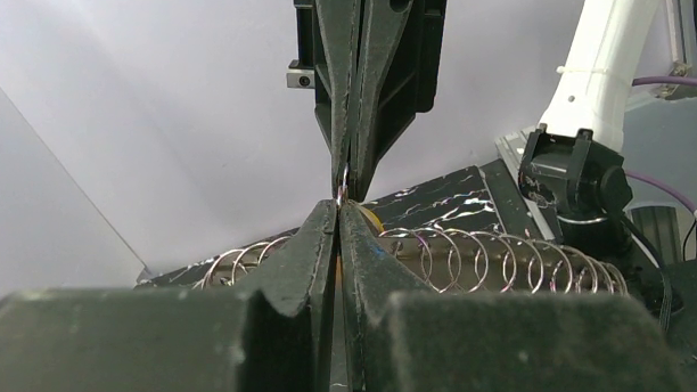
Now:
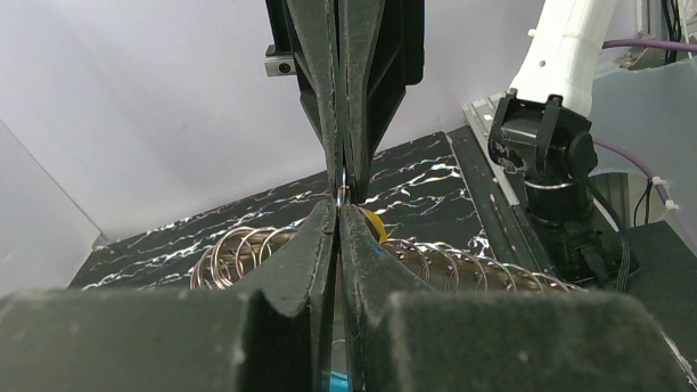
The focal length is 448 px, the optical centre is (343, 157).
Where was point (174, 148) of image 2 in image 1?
[214, 185]
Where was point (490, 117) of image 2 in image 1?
[522, 151]
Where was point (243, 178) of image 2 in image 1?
[279, 213]
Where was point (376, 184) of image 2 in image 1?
[409, 218]
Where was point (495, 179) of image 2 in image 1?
[530, 213]
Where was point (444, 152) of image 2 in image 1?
[477, 186]
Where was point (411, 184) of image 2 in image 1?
[444, 218]
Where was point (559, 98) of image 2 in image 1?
[589, 132]
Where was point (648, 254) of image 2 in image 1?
[693, 292]
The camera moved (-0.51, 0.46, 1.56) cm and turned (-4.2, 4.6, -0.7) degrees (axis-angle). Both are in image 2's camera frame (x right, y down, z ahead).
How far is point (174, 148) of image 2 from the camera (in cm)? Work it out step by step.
Match in image 1: (214, 185)
Lens distortion: small
With the camera's turn undone = (214, 185) rotated by (4.2, -4.6, 0.7) degrees = (174, 151)
Disparity in y = 151 − 148 = 3 px, too small to triangulate
Depth by eye ≈ 77.4 cm
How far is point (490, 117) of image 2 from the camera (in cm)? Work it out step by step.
Match in image 1: (522, 151)
Lens distortion: small
With the camera's turn undone = (522, 151) rotated by (4.2, -4.6, 0.7) degrees = (482, 121)
Disparity in x = 482 − 490 = -8 px, too small to triangulate
Depth by eye ≈ 70.8 cm
